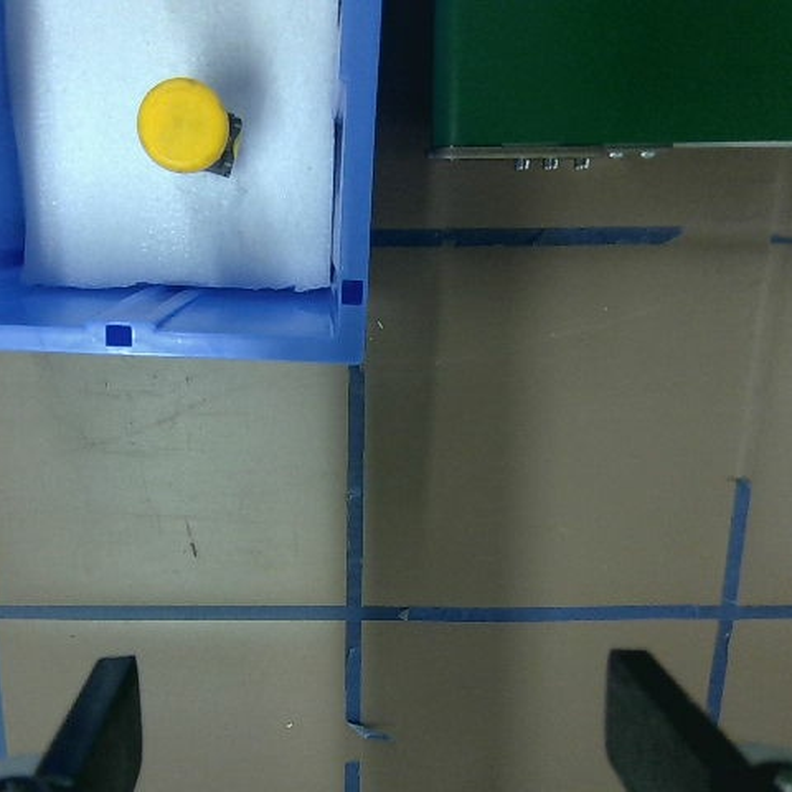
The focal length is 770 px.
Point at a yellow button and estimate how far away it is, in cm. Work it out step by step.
Position in the image: (183, 124)
Edges: (183, 78), (183, 172)
Span in the image = 172 - 78 = 94 px
True span ~ 3.8 cm
Distance = focal length * true span / span in the image = 770 * 3.8 / 94 = 31.1 cm
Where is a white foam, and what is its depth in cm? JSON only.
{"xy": [111, 221], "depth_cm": 41.9}
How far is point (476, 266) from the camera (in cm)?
45.3
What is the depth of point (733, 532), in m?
0.50
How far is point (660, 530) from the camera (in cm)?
49.7
